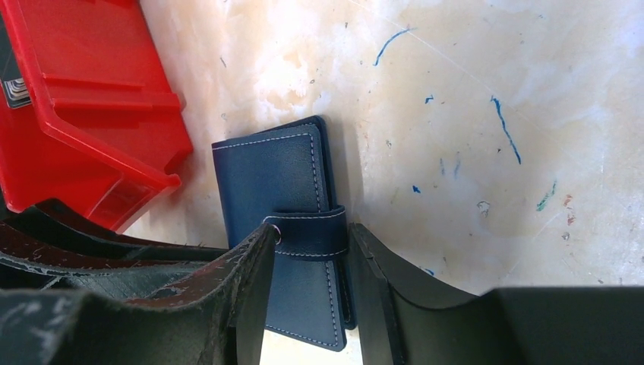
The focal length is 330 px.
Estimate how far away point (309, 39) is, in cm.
15.3
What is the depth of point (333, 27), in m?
0.144
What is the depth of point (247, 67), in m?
0.179
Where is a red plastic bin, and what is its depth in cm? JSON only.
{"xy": [95, 144], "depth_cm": 16.5}
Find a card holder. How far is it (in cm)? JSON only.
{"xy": [273, 171], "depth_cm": 16.1}
